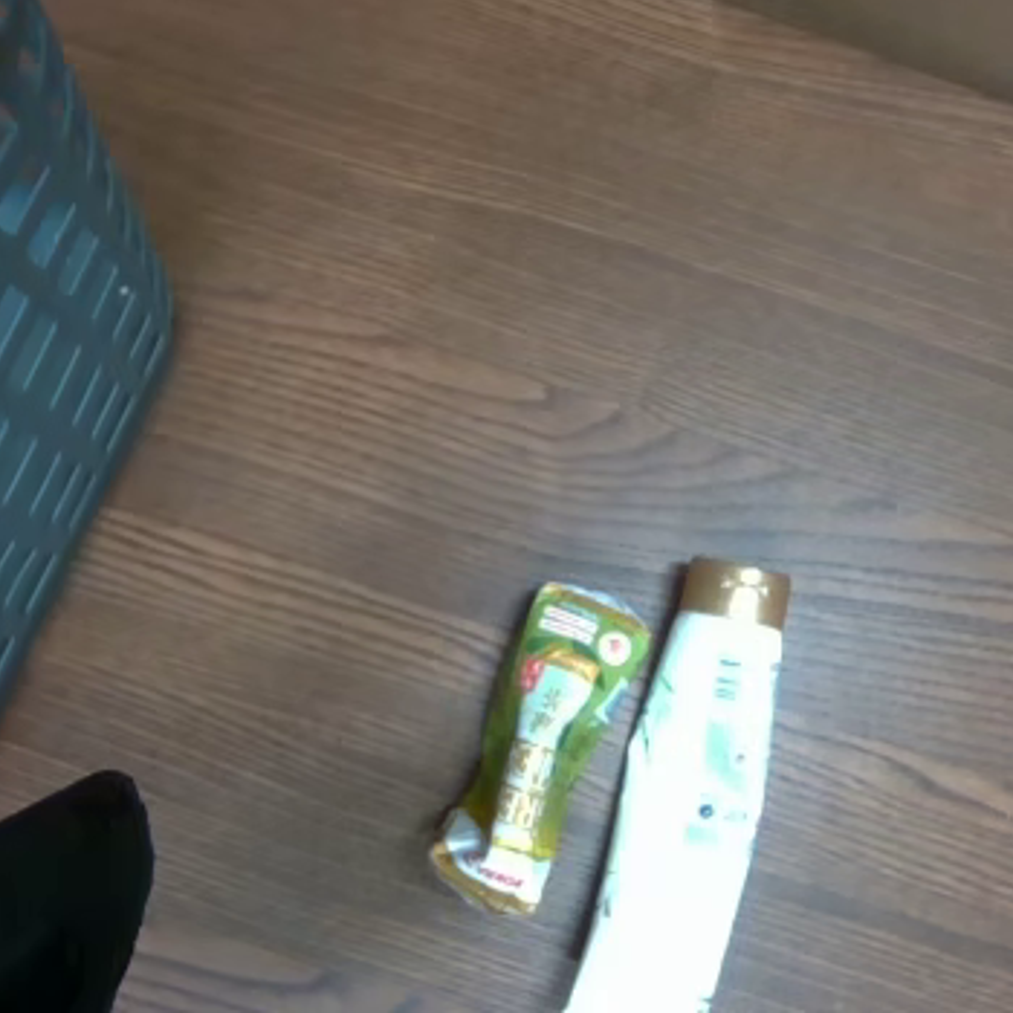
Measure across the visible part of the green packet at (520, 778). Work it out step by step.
Real size ≈ 13.7 cm
Edges: (466, 900), (604, 593)
Apparent size = √((604 − 466)² + (900 − 593)²) = 337 px
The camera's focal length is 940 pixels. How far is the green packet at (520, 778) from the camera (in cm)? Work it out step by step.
Distance from the camera = focal length × real size / apparent size = 940 × 13.7 / 337 = 38.2 cm
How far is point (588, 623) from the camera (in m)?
0.406
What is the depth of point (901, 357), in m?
0.500
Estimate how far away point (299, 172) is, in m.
0.482
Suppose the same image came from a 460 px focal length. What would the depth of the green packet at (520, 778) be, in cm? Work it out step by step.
Distance from the camera = focal length × real size / apparent size = 460 × 13.7 / 337 = 18.7 cm
